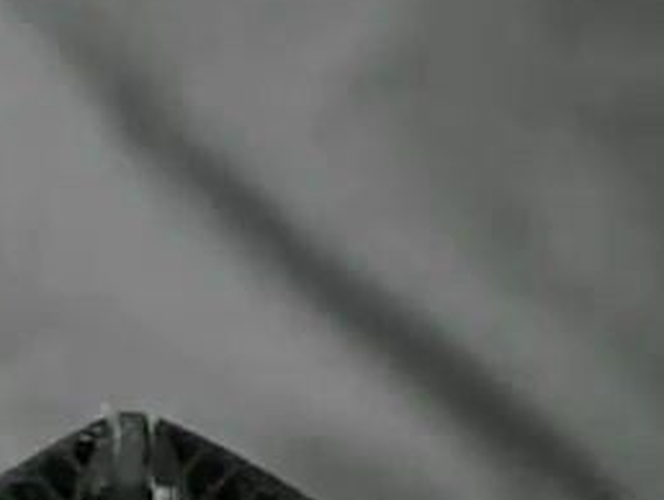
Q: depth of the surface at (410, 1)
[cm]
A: 19.4 cm
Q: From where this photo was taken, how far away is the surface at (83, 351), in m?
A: 0.206 m
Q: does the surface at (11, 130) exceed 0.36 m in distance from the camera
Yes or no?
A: No
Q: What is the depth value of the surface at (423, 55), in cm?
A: 19.7 cm
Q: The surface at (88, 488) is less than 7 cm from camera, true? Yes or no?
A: No
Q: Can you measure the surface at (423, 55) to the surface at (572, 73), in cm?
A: 2.5 cm
